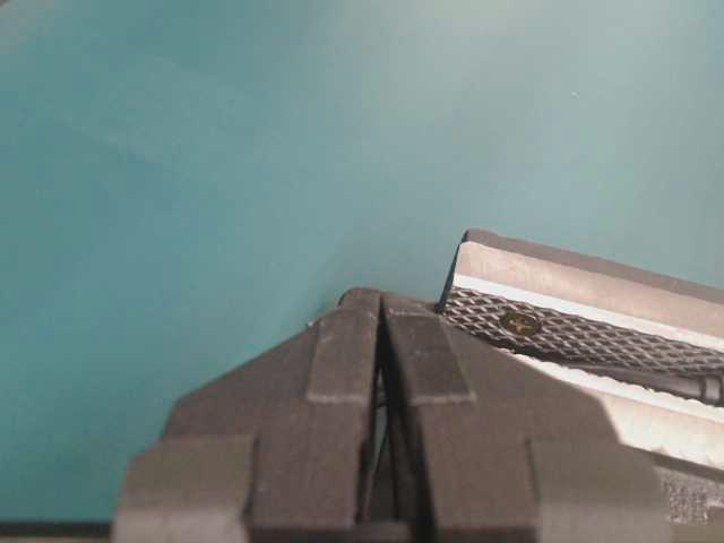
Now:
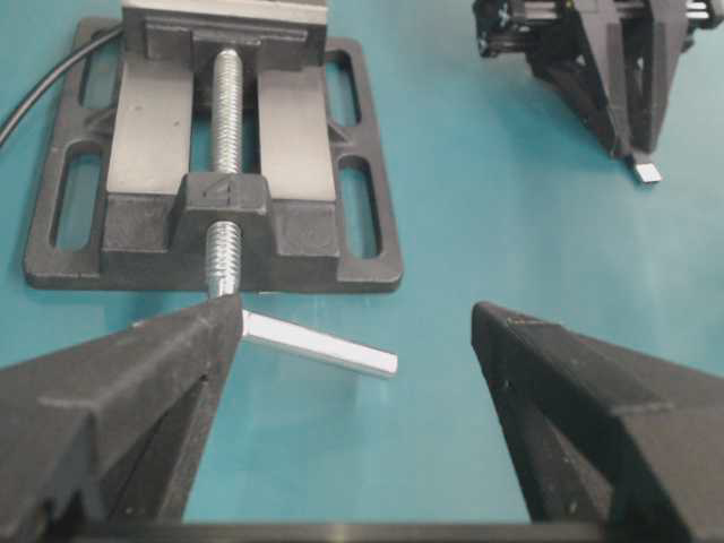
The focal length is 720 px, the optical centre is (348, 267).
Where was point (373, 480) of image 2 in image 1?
out of view
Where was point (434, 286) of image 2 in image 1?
out of view
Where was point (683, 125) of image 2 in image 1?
out of view
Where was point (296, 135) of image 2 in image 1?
out of view
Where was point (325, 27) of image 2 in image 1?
out of view
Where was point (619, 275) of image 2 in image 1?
out of view
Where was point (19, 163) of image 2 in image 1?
out of view
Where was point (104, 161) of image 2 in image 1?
out of view
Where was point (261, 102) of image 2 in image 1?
out of view
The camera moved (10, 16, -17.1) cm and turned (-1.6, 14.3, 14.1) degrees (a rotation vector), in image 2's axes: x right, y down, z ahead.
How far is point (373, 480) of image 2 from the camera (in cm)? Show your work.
Match in image 1: out of view, so can't triangulate
Estimated depth ≈ 27.3 cm
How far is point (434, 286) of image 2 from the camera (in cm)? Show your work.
Match in image 1: out of view, so can't triangulate
Estimated depth ≈ 33.2 cm
